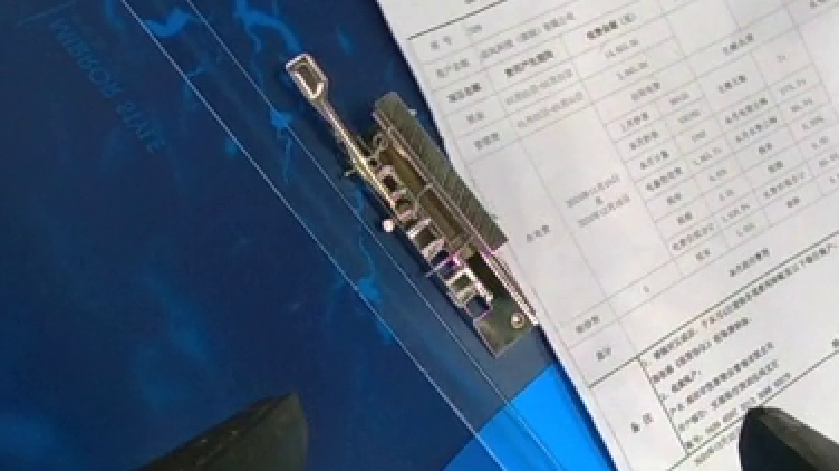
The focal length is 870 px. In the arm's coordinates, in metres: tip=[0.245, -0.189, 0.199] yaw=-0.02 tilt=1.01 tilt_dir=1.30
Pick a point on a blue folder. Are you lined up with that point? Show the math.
Blue folder: at (101, 239)
Going straight down, the gripper lands at: (346, 410)
Offset right in the picture ≈ -0.085 m
Offset up in the picture ≈ 0.056 m
Picture right, in the arm's axes = (cos(yaw), sin(yaw)) = (cos(-0.02), sin(-0.02)) = (1.000, -0.020)
Picture up, in the arm's axes = (-sin(yaw), cos(yaw)) = (0.020, 1.000)
Move = offset right × picture right + offset up × picture up = -0.085 × (1.000, -0.020) + 0.056 × (0.020, 1.000) = (-0.084, 0.058) m
New position = tip + move = (0.245, -0.189) + (-0.084, 0.058) = (0.161, -0.131) m
Length of the move = √((-0.084)² + 0.058²) = 0.102 m
Lined up (within 0.02 m)? 0.102 ≥ 0.02, so no
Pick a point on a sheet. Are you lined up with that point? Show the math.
Sheet: at (692, 126)
Going straight down, the gripper lands at: (346, 410)
Offset right in the picture ≈ 0.146 m
Offset up in the picture ≈ 0.126 m
Picture right, in the arm's axes = (cos(yaw), sin(yaw)) = (cos(-0.02), sin(-0.02)) = (1.000, -0.020)
Picture up, in the arm's axes = (-sin(yaw), cos(yaw)) = (0.020, 1.000)
Move = offset right × picture right + offset up × picture up = 0.146 × (1.000, -0.020) + 0.126 × (0.020, 1.000) = (0.149, 0.123) m
New position = tip + move = (0.245, -0.189) + (0.149, 0.123) = (0.394, -0.066) m
Length of the move = √(0.149² + 0.123²) = 0.193 m
Lined up (within 0.02 m)? 0.193 ≥ 0.02, so no
